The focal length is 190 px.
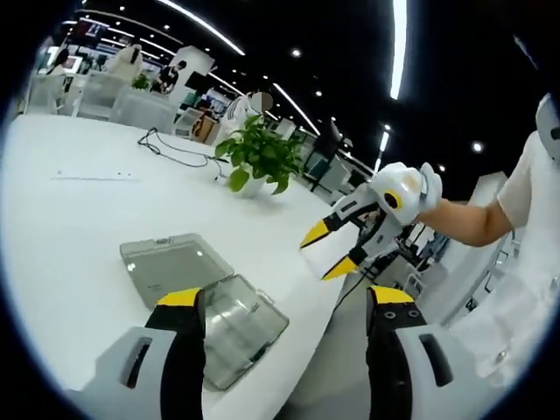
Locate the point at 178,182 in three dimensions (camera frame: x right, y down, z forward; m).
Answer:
(-0.329, -0.083, 0.507)

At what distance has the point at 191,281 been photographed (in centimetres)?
22.9

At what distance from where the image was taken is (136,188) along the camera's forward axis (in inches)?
13.65

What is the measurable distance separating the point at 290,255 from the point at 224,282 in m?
0.298

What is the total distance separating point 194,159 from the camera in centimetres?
77.0

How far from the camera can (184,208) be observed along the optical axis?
1.361 feet

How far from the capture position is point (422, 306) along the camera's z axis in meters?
1.438

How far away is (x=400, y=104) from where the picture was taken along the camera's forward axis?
101.96 inches

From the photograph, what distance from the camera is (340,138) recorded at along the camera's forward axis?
1.982m

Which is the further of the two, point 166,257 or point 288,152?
point 288,152

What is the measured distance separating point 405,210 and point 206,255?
0.310m

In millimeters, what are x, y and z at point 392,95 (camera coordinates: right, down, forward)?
(1694, -1770, 2113)

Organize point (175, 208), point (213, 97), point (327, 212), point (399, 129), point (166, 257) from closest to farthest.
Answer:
point (166, 257) → point (175, 208) → point (327, 212) → point (399, 129) → point (213, 97)

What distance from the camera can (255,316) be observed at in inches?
10.24

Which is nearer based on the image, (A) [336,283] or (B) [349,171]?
(A) [336,283]

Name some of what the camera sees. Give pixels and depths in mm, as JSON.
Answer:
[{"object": "box", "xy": [229, 325], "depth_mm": 223}]

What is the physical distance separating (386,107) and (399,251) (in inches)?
112.23

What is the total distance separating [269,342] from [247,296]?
9.3 cm
